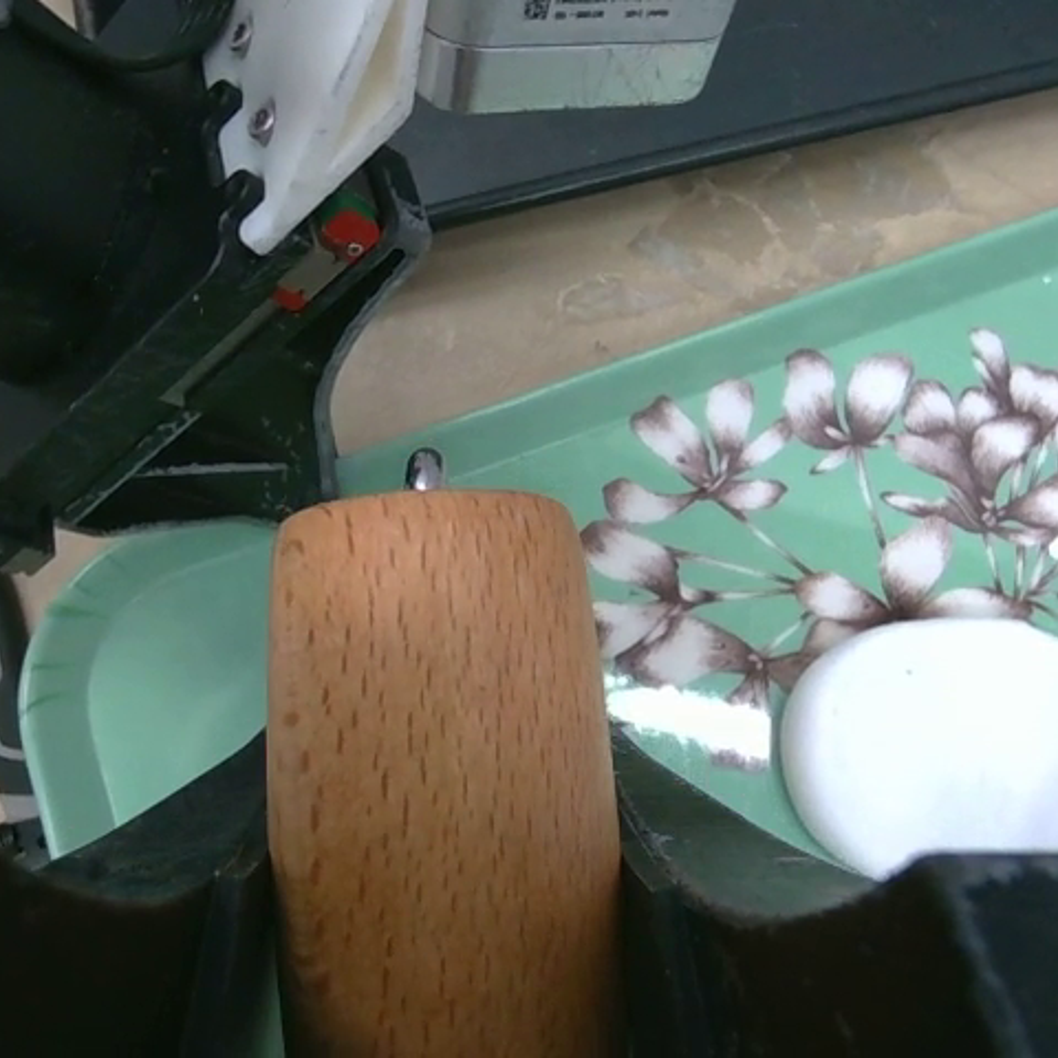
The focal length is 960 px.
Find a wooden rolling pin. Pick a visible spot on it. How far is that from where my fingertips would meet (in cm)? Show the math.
Where the fingertips would meet: pixel (450, 712), depth ≈ 14.8 cm
Wooden rolling pin: pixel (441, 765), depth ≈ 8.0 cm
Forward = object depth - fingertip depth = 8.0 - 14.8 = -6.8 cm
Right of the fingertips ≈ 0.0 cm
Down from the fingertips ≈ -0.7 cm
Distance = √(forward² + right² + down²) = √((-6.8)² + 0.0² + (-0.7)²) = 6.8 cm
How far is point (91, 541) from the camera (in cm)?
26.7
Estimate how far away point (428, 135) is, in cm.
28.2
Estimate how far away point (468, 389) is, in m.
0.270
